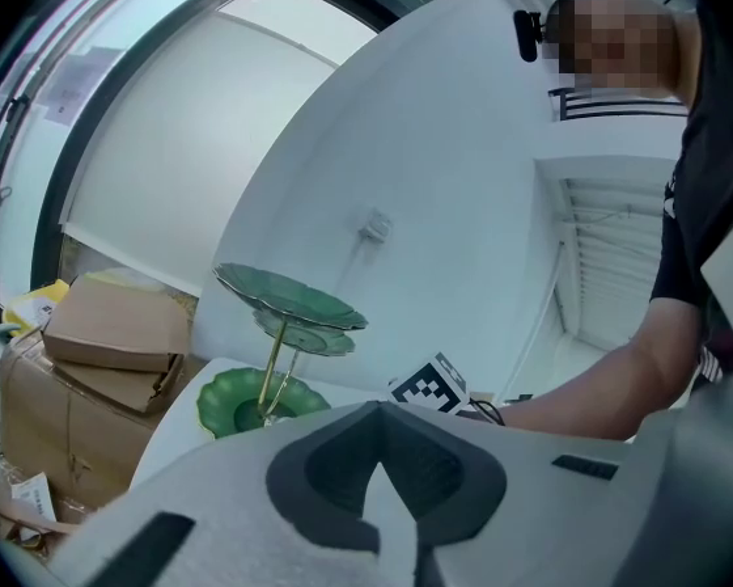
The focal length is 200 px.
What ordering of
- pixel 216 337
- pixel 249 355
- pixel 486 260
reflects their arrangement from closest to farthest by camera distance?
pixel 216 337 → pixel 249 355 → pixel 486 260

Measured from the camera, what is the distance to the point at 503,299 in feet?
3.638

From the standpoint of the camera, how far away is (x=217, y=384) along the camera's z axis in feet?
0.971

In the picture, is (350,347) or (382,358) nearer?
(350,347)

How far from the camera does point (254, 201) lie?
0.437 meters

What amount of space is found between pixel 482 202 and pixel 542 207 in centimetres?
92.5

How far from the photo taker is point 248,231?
44.9 cm

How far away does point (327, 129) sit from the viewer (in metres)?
0.473

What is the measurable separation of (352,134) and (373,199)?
0.698 feet

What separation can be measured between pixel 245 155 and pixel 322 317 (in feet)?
2.750

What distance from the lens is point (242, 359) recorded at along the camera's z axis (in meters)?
0.506

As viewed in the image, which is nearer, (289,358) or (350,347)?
(350,347)

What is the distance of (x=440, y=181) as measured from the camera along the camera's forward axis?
2.257ft

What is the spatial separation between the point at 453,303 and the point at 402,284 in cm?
32.3

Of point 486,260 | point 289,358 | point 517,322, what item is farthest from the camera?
point 517,322

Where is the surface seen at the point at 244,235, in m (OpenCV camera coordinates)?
(-0.306, -0.148, 0.447)

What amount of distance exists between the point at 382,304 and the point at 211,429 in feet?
1.935

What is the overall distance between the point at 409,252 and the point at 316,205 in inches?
14.02

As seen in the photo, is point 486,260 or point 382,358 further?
point 486,260

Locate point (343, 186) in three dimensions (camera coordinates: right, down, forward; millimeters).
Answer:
(-69, -313, 544)

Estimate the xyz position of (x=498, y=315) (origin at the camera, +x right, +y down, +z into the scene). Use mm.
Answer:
(848, 133, 1123)

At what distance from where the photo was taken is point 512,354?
1458mm

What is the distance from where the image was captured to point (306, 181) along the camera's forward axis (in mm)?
493
